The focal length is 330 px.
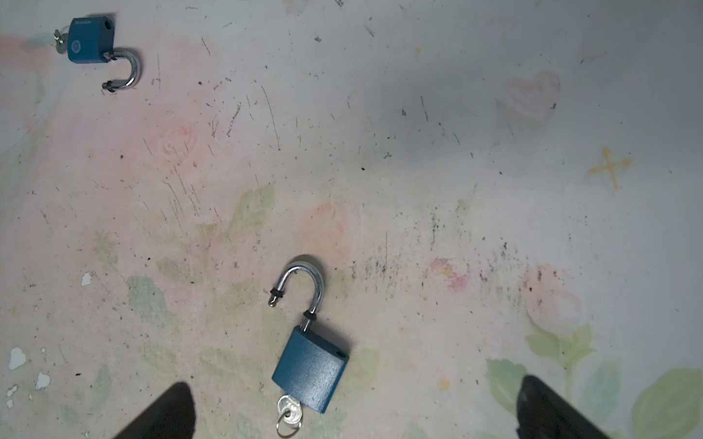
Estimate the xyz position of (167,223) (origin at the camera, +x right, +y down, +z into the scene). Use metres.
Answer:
(-0.156, 0.003, 0.280)

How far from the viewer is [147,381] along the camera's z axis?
277 mm

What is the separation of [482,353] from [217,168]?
0.24 metres

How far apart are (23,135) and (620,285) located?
0.52m

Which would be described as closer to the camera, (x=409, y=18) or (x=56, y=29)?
(x=409, y=18)

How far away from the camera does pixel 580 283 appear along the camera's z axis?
217mm

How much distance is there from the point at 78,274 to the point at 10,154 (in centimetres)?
13.9

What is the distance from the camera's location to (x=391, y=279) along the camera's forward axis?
9.48 inches

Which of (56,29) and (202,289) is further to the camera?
(56,29)

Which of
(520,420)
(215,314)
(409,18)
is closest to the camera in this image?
(520,420)

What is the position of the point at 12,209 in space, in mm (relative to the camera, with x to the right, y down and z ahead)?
(-325, -10, 314)

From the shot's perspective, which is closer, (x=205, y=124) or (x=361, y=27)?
(x=361, y=27)

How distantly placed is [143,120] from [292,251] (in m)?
0.18

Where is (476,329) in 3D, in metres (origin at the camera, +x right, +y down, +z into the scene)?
(0.086, 0.070, 0.228)

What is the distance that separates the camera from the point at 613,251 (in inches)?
8.44

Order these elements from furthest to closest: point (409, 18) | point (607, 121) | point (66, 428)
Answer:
point (66, 428) > point (409, 18) > point (607, 121)

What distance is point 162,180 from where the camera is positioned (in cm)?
28.3

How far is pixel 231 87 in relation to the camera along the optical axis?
0.897 ft

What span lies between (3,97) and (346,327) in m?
0.40

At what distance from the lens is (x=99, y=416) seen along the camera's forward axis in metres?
0.28

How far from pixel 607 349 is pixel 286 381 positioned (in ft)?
0.70

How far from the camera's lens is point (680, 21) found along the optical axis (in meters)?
0.21

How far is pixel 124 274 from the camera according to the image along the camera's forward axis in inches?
11.27
